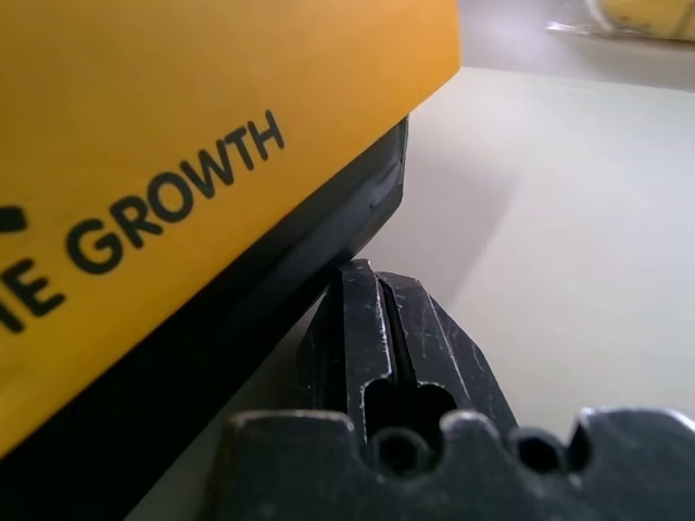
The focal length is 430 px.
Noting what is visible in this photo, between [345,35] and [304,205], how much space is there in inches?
1.13

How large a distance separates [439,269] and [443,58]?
0.050m

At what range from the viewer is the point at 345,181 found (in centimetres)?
7.9

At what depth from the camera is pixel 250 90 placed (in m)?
0.060

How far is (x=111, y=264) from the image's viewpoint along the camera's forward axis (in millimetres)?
54

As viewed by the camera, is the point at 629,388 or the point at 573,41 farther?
the point at 573,41

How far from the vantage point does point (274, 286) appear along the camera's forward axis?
0.076m

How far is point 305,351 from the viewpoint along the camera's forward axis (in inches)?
2.99

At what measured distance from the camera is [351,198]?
0.083 meters

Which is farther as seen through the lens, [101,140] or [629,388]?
[629,388]

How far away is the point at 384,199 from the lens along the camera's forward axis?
0.094m

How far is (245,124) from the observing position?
0.061 metres

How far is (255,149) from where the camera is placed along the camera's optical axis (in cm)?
6.2

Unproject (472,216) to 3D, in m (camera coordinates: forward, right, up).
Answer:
(0.121, 0.037, 0.012)

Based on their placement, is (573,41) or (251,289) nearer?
(251,289)

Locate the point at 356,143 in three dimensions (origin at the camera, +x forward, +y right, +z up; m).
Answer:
(0.078, 0.003, 0.021)

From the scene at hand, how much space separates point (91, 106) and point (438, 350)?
0.186 feet

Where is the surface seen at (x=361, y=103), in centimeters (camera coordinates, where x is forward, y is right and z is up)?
(7.6, 0.3, 2.8)

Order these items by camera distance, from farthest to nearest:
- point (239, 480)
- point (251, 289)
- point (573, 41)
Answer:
point (573, 41) > point (251, 289) > point (239, 480)

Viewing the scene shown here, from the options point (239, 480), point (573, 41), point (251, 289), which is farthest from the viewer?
point (573, 41)

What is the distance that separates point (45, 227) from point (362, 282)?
0.175 feet

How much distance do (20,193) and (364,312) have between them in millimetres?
51

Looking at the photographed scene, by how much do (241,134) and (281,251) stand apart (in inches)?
0.82
